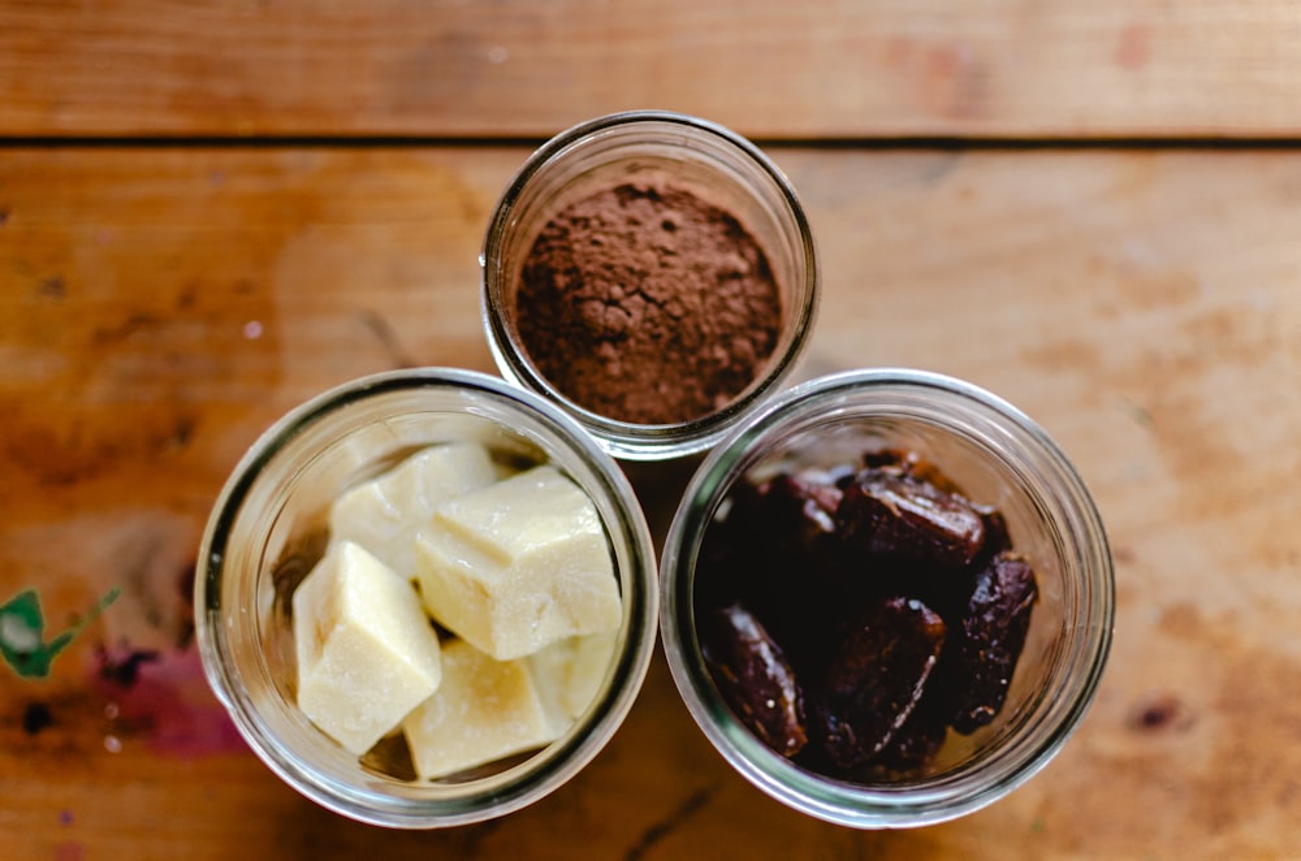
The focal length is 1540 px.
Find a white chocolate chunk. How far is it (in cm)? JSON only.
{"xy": [361, 648], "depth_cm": 29.4}
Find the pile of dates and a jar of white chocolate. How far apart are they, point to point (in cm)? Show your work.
Pile of dates: pixel (861, 613), depth: about 31.5 cm
Jar of white chocolate: pixel (410, 606), depth: about 30.9 cm
Offset in the image plane: about 9.2 cm
Depth offset = 31.5 - 30.9 = 0.6 cm
Total distance = sqrt(offset in the image plane^2 + depth offset^2) = sqrt(9.2^2 + 0.6^2) = 9.2 cm
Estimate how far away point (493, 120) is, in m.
0.38
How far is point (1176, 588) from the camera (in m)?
0.38
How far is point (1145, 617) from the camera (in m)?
0.38
